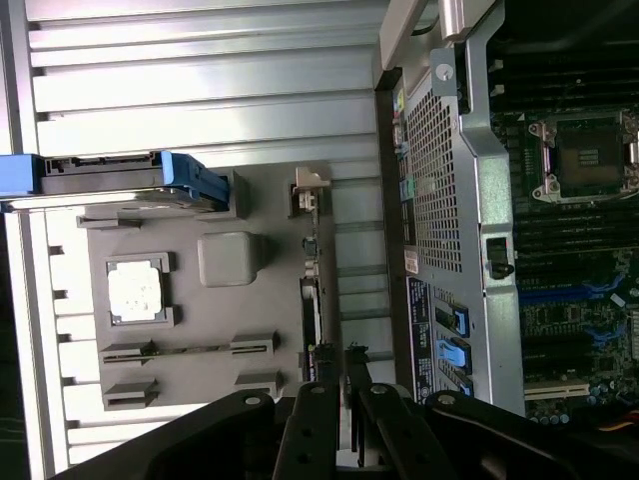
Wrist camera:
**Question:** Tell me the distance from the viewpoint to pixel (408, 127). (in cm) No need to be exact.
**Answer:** I'd say 30 cm.

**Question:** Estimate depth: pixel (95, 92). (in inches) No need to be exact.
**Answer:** Close to 14 in.

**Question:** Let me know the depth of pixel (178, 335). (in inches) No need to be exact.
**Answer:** Close to 14 in.

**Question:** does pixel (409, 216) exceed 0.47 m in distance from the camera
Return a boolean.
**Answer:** false

